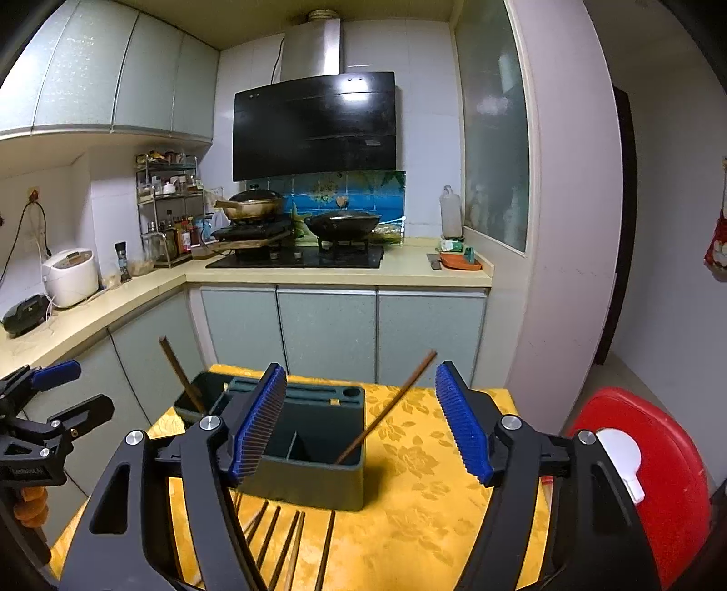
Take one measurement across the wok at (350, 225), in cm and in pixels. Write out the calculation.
Physical span ≈ 27.8 cm
Edges: (307, 226), (376, 225)
Span in pixels = √((376 - 307)² + (226 - 225)²) = 69 px
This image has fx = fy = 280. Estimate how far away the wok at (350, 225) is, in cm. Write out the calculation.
Distance = focal length · physical span / span in pixels = 280 · 27.8 / 69 = 112.8 cm
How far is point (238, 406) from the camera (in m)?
0.08
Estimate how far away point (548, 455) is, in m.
0.06
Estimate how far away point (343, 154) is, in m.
1.19
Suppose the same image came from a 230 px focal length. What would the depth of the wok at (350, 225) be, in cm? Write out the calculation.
Distance = focal length · physical span / span in pixels = 230 · 27.8 / 69 = 92.7 cm
